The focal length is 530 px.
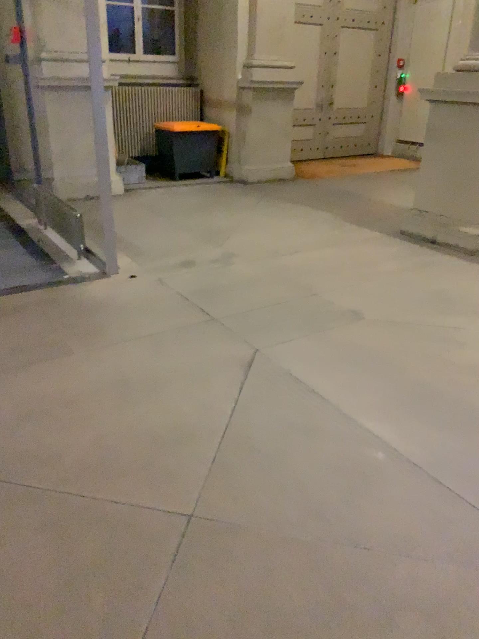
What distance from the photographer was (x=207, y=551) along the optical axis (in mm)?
1701

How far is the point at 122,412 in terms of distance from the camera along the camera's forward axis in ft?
7.83

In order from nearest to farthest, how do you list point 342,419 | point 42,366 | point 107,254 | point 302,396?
point 342,419 → point 302,396 → point 42,366 → point 107,254

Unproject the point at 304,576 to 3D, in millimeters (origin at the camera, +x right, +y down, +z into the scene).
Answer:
(202, 810, 1632)

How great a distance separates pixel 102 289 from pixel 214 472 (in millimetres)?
2039

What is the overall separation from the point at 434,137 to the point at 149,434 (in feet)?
13.0

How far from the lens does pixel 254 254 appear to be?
447 centimetres

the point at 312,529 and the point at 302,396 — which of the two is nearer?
the point at 312,529

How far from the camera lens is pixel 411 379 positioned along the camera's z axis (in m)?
2.72

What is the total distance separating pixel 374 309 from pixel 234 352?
1.11 metres

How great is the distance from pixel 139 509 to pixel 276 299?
2018mm

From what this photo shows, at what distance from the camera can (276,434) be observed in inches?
89.4

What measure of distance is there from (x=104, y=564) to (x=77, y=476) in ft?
1.40

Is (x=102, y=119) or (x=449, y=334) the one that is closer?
(x=449, y=334)

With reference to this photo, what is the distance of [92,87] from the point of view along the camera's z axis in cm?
348

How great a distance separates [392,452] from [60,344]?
6.02 feet

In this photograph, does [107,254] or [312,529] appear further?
[107,254]

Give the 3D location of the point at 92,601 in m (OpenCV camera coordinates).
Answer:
(-0.42, 0.84, 1.54)

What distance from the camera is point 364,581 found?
5.32 ft

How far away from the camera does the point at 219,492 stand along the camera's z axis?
1950 millimetres

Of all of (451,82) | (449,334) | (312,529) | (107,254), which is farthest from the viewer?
(451,82)

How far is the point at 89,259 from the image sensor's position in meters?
4.27

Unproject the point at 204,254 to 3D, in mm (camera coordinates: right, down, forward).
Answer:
(-283, -483, 4441)
